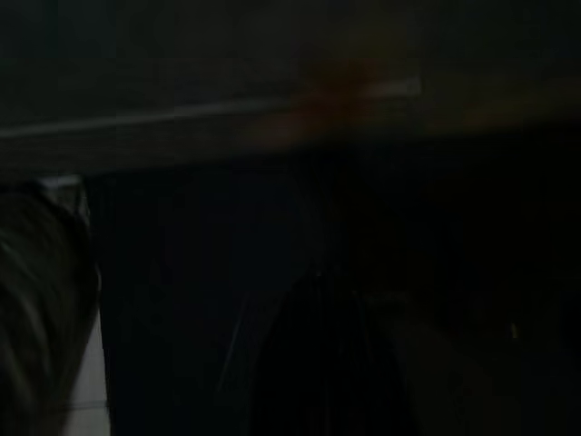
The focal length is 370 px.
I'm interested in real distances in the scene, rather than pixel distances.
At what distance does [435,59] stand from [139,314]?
61.5cm

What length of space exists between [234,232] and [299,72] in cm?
43.0

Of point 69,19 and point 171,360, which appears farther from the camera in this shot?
point 171,360

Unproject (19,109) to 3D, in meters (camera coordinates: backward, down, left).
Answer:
(-0.249, -0.073, 0.193)

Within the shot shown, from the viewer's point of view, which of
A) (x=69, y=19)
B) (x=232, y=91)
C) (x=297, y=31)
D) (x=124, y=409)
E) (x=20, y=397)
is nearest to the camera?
(x=69, y=19)

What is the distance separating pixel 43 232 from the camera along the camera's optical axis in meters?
0.56

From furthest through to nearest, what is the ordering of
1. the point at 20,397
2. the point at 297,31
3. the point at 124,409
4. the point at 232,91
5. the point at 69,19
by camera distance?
the point at 124,409 > the point at 20,397 > the point at 232,91 > the point at 297,31 > the point at 69,19

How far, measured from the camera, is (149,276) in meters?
0.65

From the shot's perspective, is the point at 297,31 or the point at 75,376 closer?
the point at 297,31

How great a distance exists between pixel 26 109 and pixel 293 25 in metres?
0.20

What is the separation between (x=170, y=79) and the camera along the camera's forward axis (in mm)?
236

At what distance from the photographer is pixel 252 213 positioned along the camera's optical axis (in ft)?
2.12

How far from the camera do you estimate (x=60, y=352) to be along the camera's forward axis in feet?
1.84

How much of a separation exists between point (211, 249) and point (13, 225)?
29.4 centimetres

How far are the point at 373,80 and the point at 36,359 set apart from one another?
0.58 meters

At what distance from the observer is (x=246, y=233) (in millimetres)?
647

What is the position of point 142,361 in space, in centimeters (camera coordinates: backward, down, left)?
(-64.8, 26.0, 28.1)

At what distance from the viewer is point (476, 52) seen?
0.26m

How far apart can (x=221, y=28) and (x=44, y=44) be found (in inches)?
3.38

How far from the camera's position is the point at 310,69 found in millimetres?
251

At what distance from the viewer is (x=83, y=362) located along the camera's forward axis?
64.2 centimetres

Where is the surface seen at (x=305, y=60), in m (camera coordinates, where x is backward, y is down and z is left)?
(-0.236, -0.100, -0.004)

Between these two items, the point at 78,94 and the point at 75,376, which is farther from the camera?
the point at 75,376
